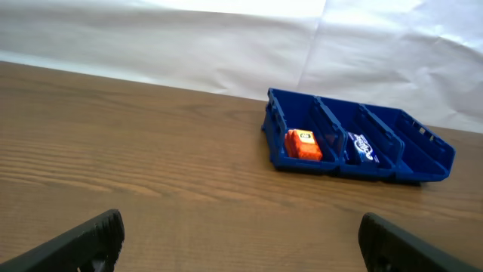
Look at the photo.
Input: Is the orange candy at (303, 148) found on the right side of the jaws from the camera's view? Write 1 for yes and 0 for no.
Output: 1
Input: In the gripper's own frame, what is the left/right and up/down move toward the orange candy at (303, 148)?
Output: right by 88 mm; down by 115 mm
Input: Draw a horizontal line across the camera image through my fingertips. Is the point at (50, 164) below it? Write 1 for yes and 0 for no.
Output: 0
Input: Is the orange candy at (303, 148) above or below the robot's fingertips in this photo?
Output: above
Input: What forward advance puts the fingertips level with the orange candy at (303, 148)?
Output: approx. 273 mm
